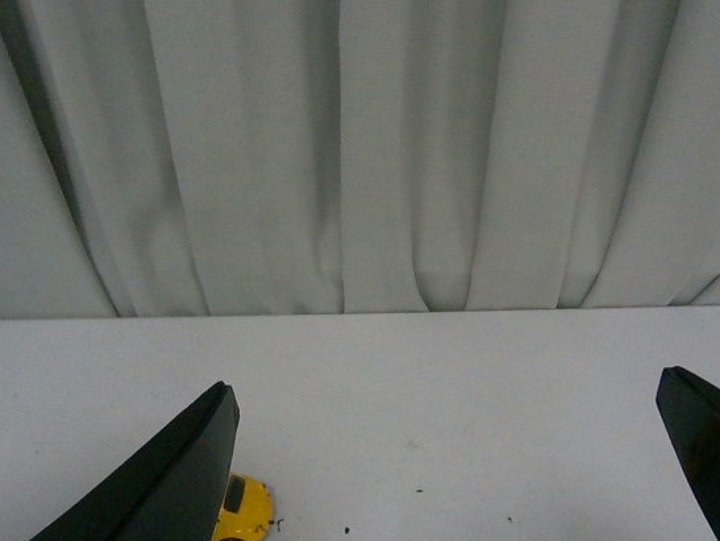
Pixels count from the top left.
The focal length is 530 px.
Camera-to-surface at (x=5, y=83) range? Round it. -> Approximately 42 cm
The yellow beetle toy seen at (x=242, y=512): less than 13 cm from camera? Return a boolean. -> False
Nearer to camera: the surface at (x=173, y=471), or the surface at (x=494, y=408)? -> The surface at (x=173, y=471)
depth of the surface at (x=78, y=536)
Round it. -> Approximately 7 cm
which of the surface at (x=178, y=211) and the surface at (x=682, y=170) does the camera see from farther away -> The surface at (x=178, y=211)
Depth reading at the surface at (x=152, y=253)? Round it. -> Approximately 52 cm
